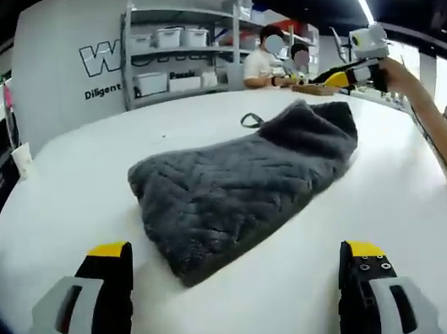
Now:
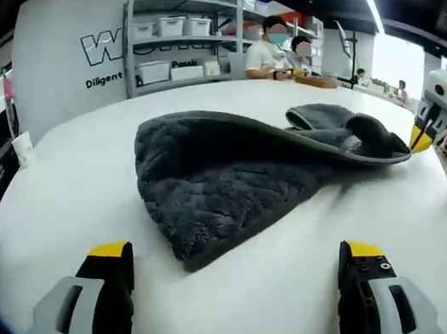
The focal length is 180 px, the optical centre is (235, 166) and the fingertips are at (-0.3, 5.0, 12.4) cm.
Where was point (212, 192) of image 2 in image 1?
[205, 210]
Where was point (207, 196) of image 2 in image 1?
[200, 215]
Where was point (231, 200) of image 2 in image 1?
[225, 216]
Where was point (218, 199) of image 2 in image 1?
[211, 216]
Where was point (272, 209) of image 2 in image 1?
[266, 220]
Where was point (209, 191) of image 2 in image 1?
[202, 209]
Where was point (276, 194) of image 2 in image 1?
[269, 205]
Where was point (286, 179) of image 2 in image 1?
[278, 190]
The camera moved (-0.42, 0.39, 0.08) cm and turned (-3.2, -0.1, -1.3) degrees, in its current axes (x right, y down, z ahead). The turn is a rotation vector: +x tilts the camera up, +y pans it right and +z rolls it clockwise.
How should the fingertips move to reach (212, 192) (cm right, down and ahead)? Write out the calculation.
Match in image 1: (205, 210)
Lens distortion: small
Corrected for the turn = (205, 210) rotated by (3.2, 0.1, 1.3) degrees = (205, 199)
Disparity in x = 205 - 212 = -7 px, too small to triangulate
Estimated depth ≈ 13.5 cm
Right of the camera = (x - centre x) * depth / focal length = (212 - 235) * 13.5 / 180 = -1.7 cm
Down from the camera = (y - centre y) * depth / focal length = (192 - 166) * 13.5 / 180 = 1.9 cm
Offset = (right, down, depth) - fingertips = (-1.7, 1.9, 13.5) - (-0.3, 5.0, 12.4) = (-1.4, -3.1, 1.1) cm
Would the fingertips close on that exact spot? no
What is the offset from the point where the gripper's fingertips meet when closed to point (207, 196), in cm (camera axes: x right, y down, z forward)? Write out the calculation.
Match in image 1: (200, 215)
Lens distortion: small
Corrected for the turn = (200, 215) rotated by (3.2, 0.1, 1.3) degrees = (200, 204)
Disparity in y = 204 - 196 = 8 px, too small to triangulate
Estimated depth ≈ 13.2 cm
Right of the camera = (x - centre x) * depth / focal length = (207 - 235) * 13.2 / 180 = -2.1 cm
Down from the camera = (y - centre y) * depth / focal length = (196 - 166) * 13.2 / 180 = 2.2 cm
Offset = (right, down, depth) - fingertips = (-2.1, 2.2, 13.2) - (-0.3, 5.0, 12.4) = (-1.8, -2.8, 0.8) cm
Would the fingertips close on that exact spot? no
